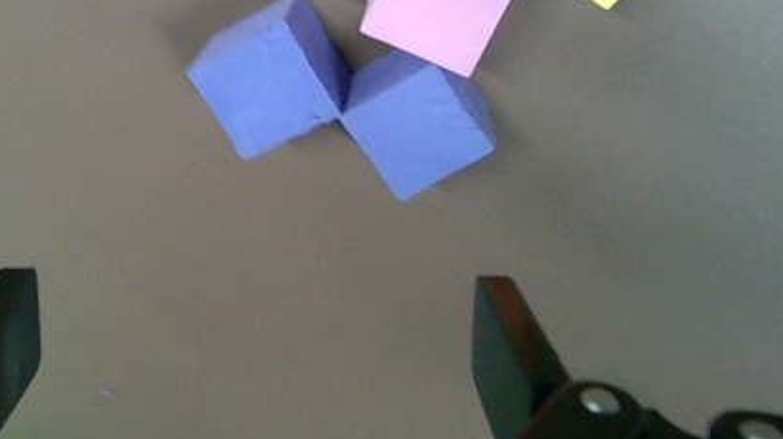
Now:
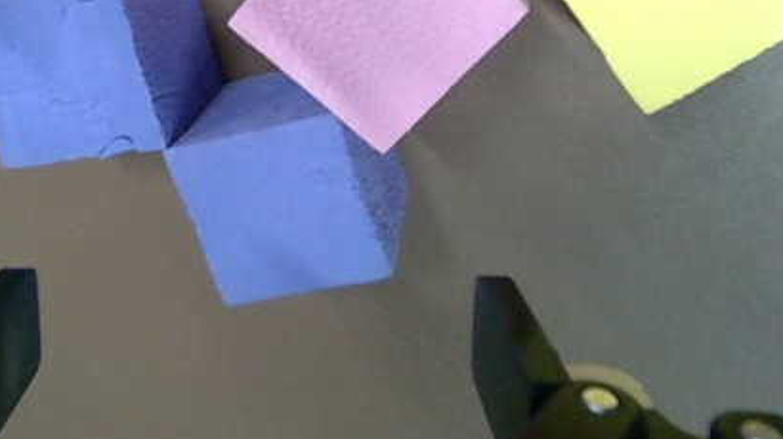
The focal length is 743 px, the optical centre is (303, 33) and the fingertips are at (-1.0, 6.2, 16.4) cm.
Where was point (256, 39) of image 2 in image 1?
[380, 34]
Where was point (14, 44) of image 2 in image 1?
[235, 82]
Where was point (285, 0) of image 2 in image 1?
[390, 8]
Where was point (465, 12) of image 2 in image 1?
out of view
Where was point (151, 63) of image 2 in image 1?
[317, 69]
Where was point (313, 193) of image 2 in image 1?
[434, 114]
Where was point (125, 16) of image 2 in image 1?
[297, 45]
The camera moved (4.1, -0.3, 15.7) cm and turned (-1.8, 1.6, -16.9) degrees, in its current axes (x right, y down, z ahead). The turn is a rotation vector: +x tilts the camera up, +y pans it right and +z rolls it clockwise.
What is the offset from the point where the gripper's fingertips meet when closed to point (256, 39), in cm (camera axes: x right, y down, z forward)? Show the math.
In image 1: (380, 34)
Lens distortion: small
Without the rotation = (380, 34) rotated by (1.8, -1.6, 16.9) degrees = (359, 30)
Shift in x = 359 - 256 = 103 px
Pixels from centre = 359 - 303 = 56 px
Depth = (focal length * move right - pixels from centre * move ahead) / shift = (743 * 4.1 - 56 * 15.7) / 103 = (3046.3 - 879.2) / 103 = 2167.1 / 103 = 21.0 cm
Right of the camera = (x - centre x) * depth / focal length = (256 - 303) * 21.0 / 743 = -1.3 cm
Down from the camera = (y - centre y) * depth / focal length = (39 - 33) * 21.0 / 743 = 0.2 cm
From the fingertips = (right, down, depth) - fingertips = (-1.3, 0.2, 21.0) - (-1.0, 6.2, 16.4) = (-0.3, -6.0, 4.6) cm
Between the fingers? no
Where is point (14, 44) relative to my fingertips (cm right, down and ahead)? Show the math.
In image 1: (235, 82)
Lens distortion: small
Without the rotation = (235, 82) rotated by (1.8, -1.6, 16.9) degrees = (206, 34)
Shift in x = 206 - 14 = 192 px
Pixels from centre = 206 - 303 = -97 px
Depth = (focal length * move right - pixels from centre * move ahead) / shift = (743 * 4.1 - (-97) * 15.7) / 192 = (3046.3 - (-1522.9)) / 192 = 4569.2 / 192 = 23.8 cm
Right of the camera = (x - centre x) * depth / focal length = (14 - 303) * 23.8 / 743 = -9.3 cm
Down from the camera = (y - centre y) * depth / focal length = (44 - 33) * 23.8 / 743 = 0.4 cm
From the fingertips = (right, down, depth) - fingertips = (-9.3, 0.4, 23.8) - (-1.0, 6.2, 16.4) = (-8.3, -5.8, 7.4) cm
Between the fingers? no
